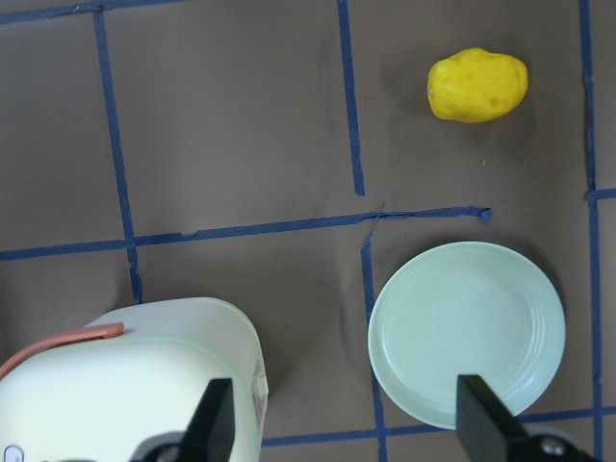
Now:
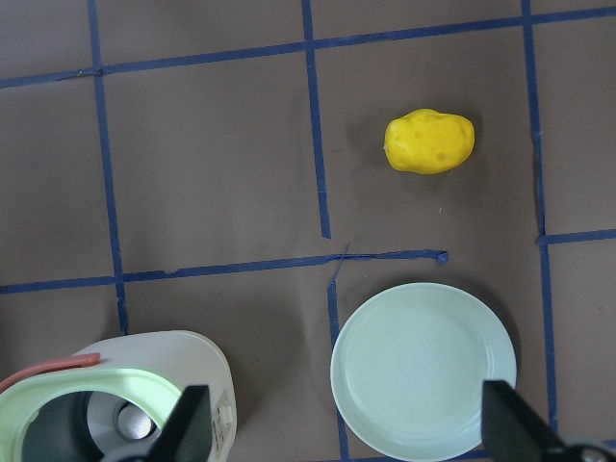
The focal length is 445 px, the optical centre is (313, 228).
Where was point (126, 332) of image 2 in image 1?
[141, 300]
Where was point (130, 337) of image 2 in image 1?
[149, 305]
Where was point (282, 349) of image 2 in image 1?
[312, 316]
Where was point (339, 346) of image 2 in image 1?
[376, 312]
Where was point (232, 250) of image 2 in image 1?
[256, 210]
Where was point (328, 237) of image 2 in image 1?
[362, 194]
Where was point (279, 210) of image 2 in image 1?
[308, 164]
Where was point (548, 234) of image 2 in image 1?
[598, 188]
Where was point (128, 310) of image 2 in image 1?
[142, 276]
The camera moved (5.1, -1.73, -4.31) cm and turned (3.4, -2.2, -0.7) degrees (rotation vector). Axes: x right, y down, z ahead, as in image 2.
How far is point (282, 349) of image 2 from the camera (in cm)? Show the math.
Match in image 1: (312, 316)
Lens distortion: small
Without the rotation = (312, 316) rotated by (-3.4, 2.2, 0.7) degrees = (328, 344)
Shift in x = 328 - 282 = 46 px
Pixels from centre = 328 - 313 = 15 px
Depth = (focal length * move right - pixels from centre * move ahead) / shift = (445 * 5.1 - 15 * (-4.31)) / 46 = (2269.5 - (-64.65)) / 46 = 2334.15 / 46 = 50.7 cm
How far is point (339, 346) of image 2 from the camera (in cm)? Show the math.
Match in image 1: (376, 312)
Lens distortion: small
Without the rotation = (376, 312) rotated by (-3.4, 2.2, 0.7) degrees = (393, 341)
Shift in x = 393 - 339 = 54 px
Pixels from centre = 393 - 313 = 80 px
Depth = (focal length * move right - pixels from centre * move ahead) / shift = (445 * 5.1 - 80 * (-4.31)) / 54 = (2269.5 - (-344.8)) / 54 = 2614.3 / 54 = 48.4 cm
